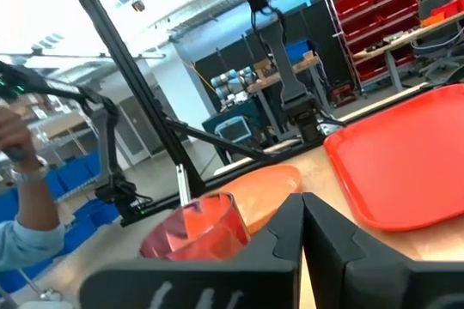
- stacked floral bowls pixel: no stacked floral bowls visible
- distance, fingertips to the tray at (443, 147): 44.0 cm
